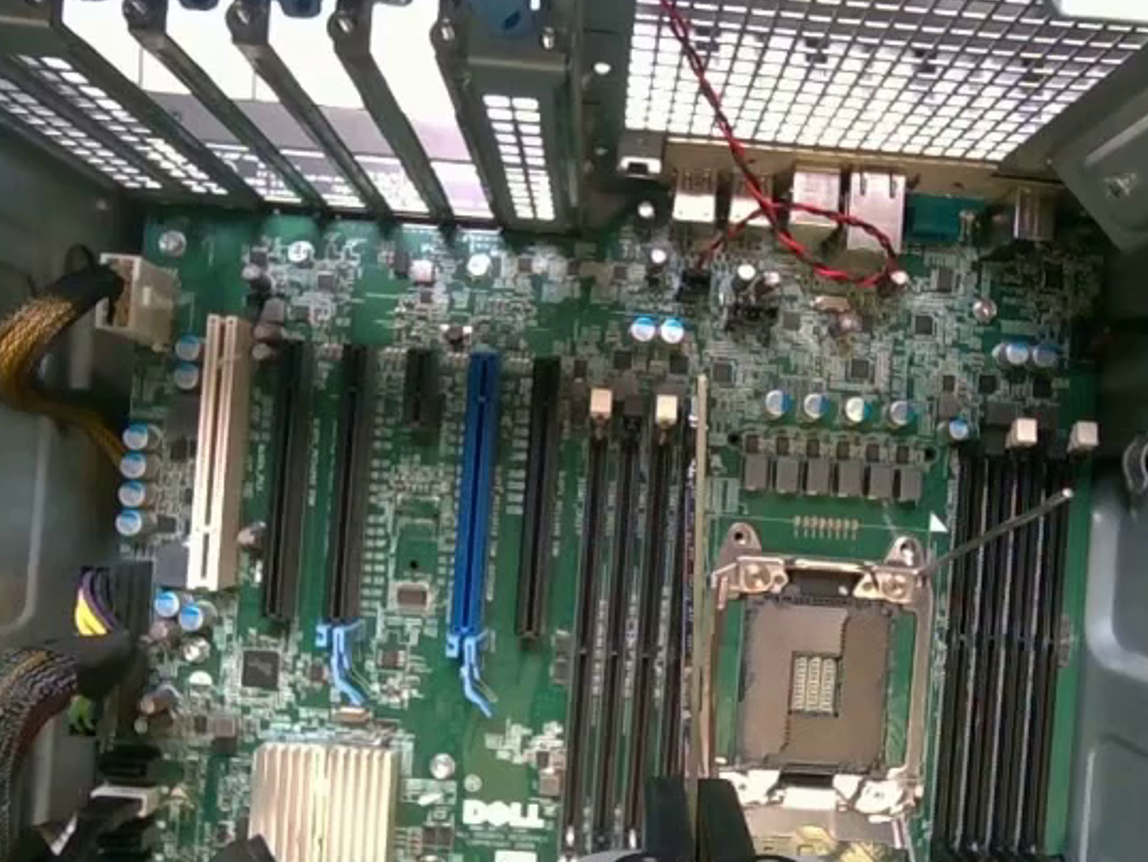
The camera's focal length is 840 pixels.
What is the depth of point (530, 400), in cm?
27.2
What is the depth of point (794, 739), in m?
0.280
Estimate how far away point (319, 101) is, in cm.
19.6
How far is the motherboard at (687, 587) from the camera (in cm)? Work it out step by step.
Real span ≈ 30.6 cm
Opposite edges: (156, 602), (1082, 577)
Span in the image = √((1082 − 156)² + (602 − 577)²) = 926 px
Depth = focal length × real span ÷ span in the image = 840 × 30.6 ÷ 926 = 27.8 cm
